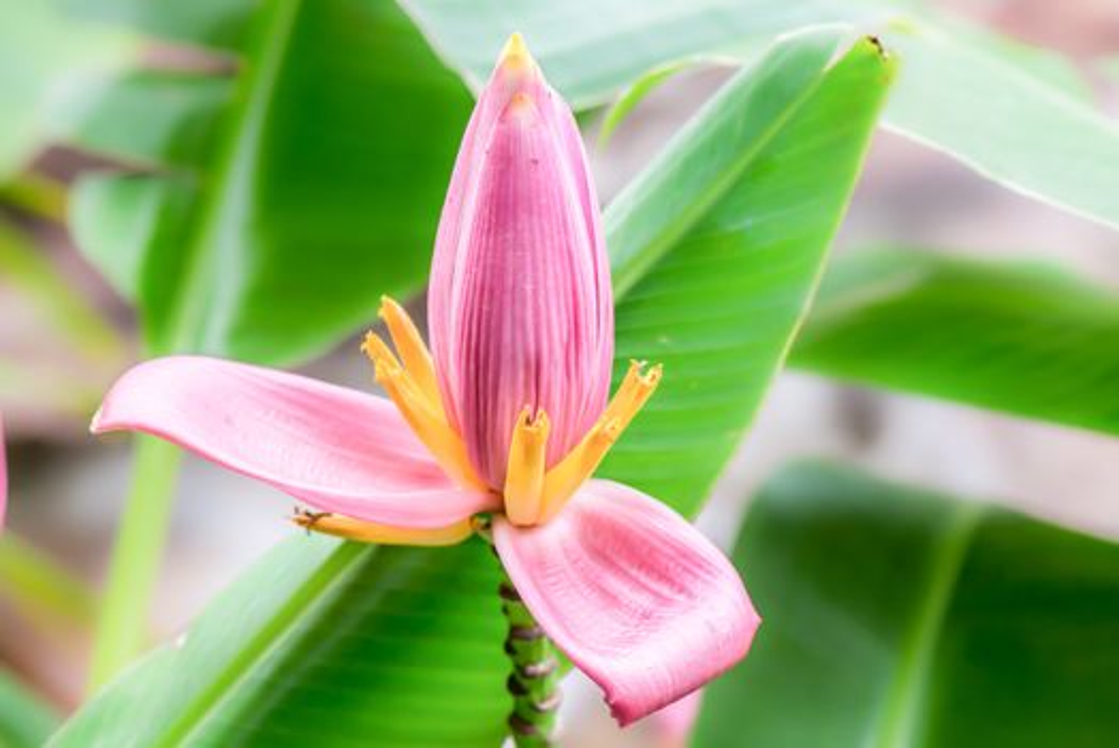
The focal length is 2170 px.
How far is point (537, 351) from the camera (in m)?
0.564
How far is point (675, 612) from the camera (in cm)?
55.2
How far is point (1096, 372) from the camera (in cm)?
80.0
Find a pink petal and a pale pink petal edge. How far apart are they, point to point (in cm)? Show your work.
Pink petal: pixel (519, 274), depth: about 55.7 cm
Pale pink petal edge: pixel (293, 439), depth: about 59.4 cm
Difference in the image plane: about 7.6 cm
Depth difference = 59.4 - 55.7 = 3.7 cm
Straight-line distance = sqrt(difference in the image plane^2 + depth difference^2) = sqrt(7.6^2 + 3.7^2) = 8.5 cm
